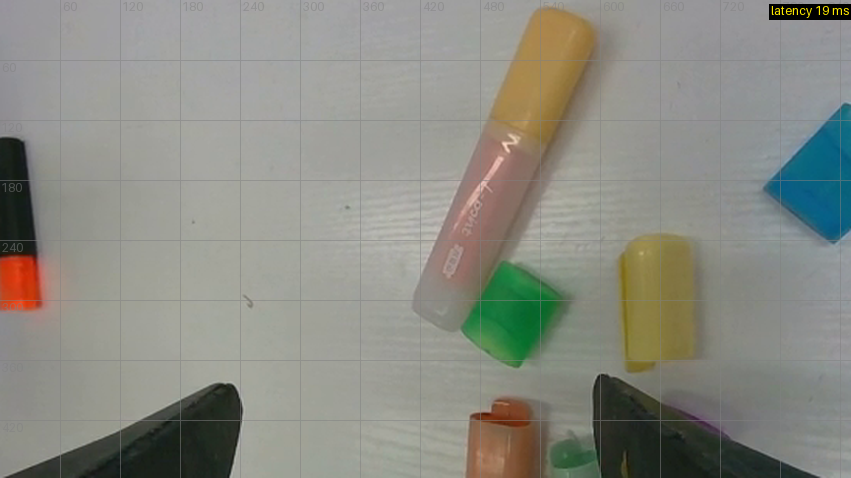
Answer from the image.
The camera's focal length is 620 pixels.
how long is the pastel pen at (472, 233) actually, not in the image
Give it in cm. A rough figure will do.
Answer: 12 cm
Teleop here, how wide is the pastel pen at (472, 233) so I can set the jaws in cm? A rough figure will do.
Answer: 2 cm
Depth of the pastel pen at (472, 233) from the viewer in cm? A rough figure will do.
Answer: 22 cm
